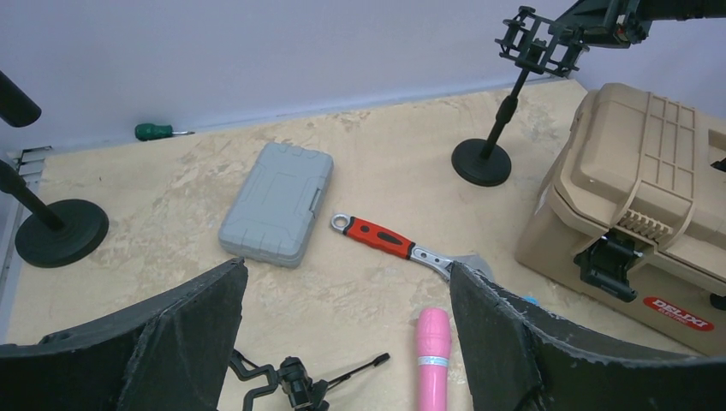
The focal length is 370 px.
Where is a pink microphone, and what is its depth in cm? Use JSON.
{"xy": [434, 329], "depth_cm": 45.2}
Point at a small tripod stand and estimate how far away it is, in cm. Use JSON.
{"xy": [306, 393], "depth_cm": 36.4}
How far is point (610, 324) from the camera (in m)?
0.520
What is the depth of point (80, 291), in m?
0.481
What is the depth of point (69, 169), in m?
0.592
